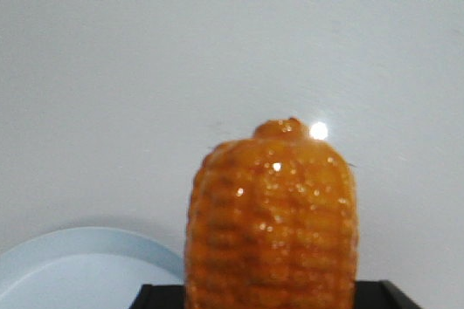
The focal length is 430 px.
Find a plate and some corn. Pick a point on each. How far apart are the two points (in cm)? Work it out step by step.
Plate: at (57, 291), depth ~ 26.0 cm
Corn: at (271, 249), depth ~ 8.7 cm
Offset across the image ~ 13.2 cm
Depth offset = 26.0 - 8.7 = 17.3 cm
Total distance = sqrt(offset across the image**2 + depth offset**2) = sqrt(13.2**2 + 17.3**2) = 21.8 cm
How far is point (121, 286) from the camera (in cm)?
26.0
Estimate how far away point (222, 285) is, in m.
0.09
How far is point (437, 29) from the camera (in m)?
0.31
